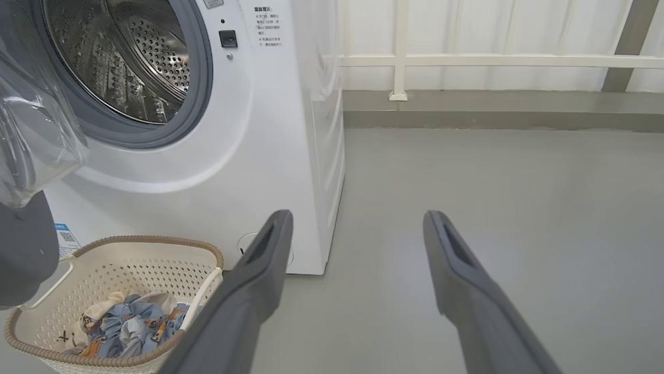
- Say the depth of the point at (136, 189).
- 0.578 m
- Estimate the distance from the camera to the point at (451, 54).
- 1.117 m
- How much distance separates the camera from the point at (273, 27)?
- 0.388 m
